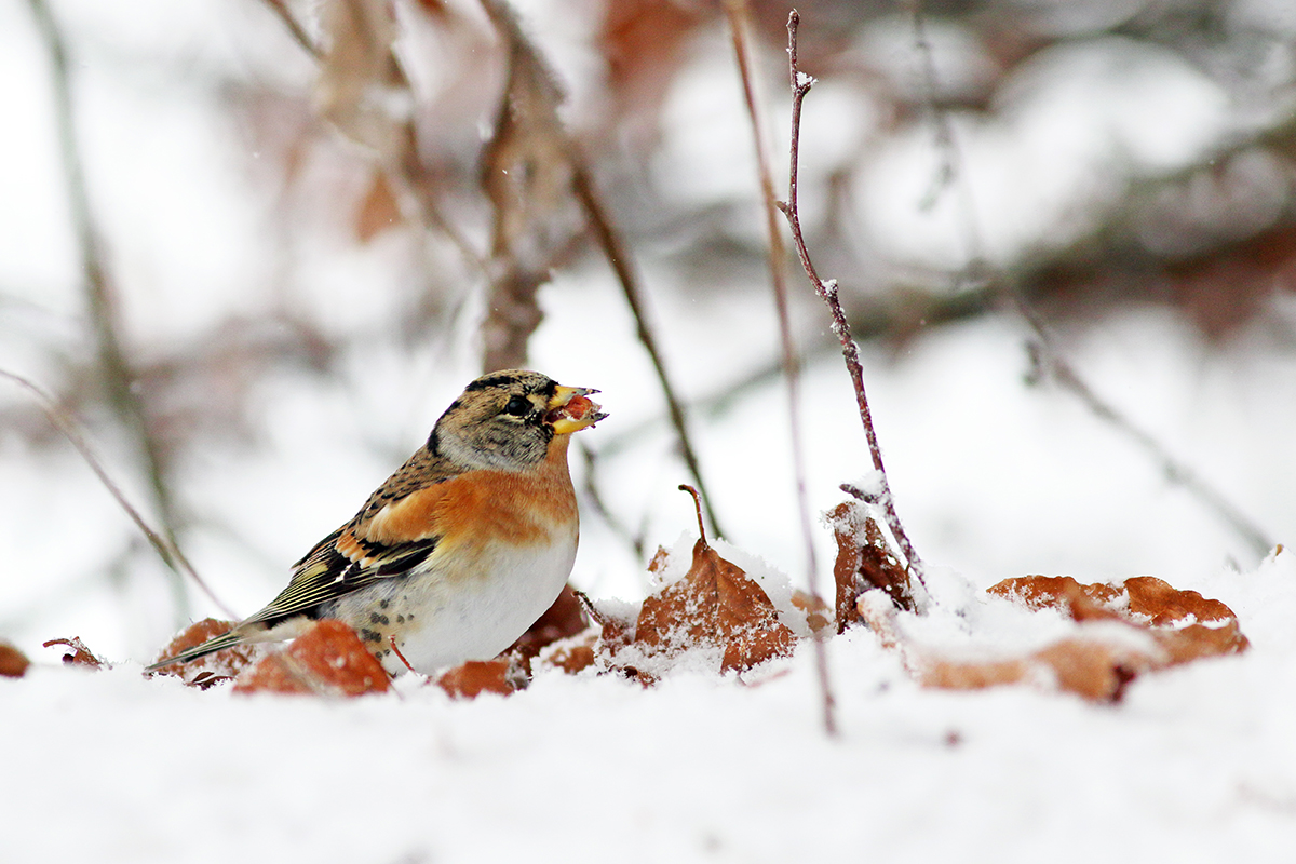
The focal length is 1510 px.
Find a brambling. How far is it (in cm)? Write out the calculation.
Position in the image: (447, 537)
Edges: (148, 669), (598, 408)
Apparent size = sqrt((598 - 148)^2 + (669 - 408)^2) = 520 px
Real size: about 14.3 cm
Distance = focal length * real size / apparent size = 1510 * 14.3 / 520 = 41.5 cm
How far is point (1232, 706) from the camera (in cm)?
23.8
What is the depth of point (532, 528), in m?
0.408
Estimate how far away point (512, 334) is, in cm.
47.1
